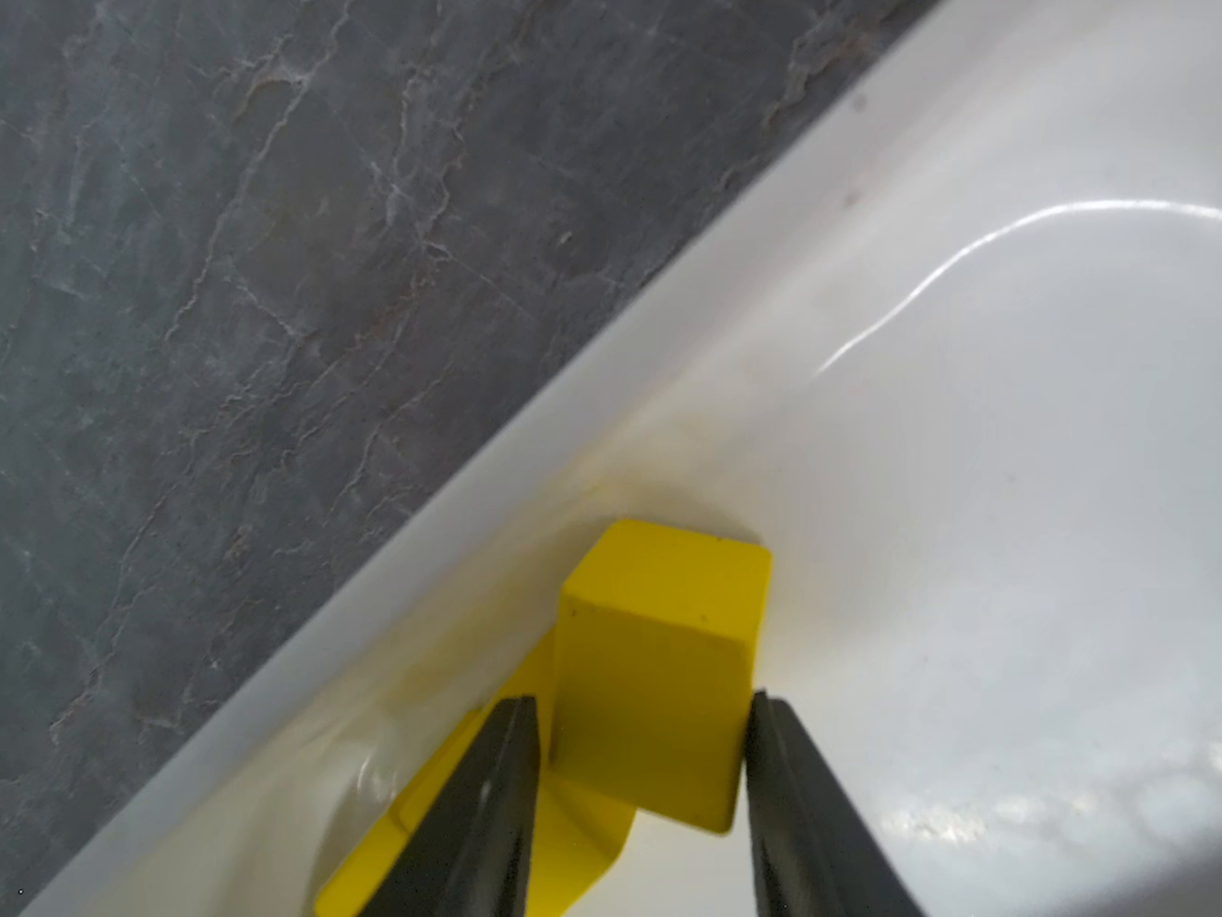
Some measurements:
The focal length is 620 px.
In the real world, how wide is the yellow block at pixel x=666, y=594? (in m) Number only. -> 0.028
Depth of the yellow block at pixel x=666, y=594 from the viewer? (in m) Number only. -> 0.092
